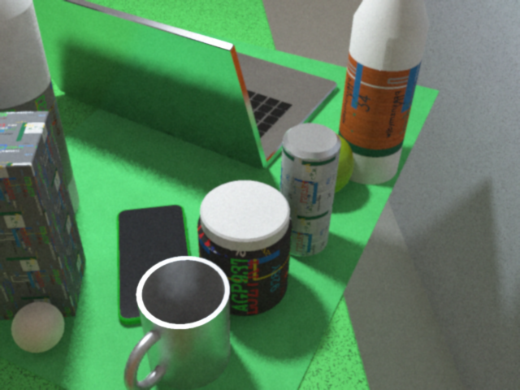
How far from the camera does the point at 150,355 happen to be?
19.34 inches

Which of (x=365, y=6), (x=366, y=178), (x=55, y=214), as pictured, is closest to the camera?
(x=55, y=214)

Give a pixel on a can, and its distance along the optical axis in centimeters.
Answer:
(309, 184), 54.6 centimeters

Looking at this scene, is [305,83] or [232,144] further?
[305,83]

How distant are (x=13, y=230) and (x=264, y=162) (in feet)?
1.031

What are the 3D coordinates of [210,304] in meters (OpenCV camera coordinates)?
(-0.044, 0.096, 0.527)

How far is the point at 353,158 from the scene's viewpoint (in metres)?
0.687

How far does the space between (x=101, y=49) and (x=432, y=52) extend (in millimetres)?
791

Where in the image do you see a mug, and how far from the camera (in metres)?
(182, 345), 0.459 metres

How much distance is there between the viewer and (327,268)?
605mm

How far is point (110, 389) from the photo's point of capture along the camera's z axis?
1.638 feet

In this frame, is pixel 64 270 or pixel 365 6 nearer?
pixel 64 270

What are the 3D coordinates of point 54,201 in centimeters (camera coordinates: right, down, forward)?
(-17.0, 0.5, 49.7)

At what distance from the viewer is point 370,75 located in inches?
24.16

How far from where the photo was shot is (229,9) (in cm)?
105.5

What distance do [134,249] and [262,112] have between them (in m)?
0.277

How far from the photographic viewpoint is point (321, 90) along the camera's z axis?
83.4 cm

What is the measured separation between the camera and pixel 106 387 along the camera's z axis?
19.72 inches

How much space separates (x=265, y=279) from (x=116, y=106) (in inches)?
14.47
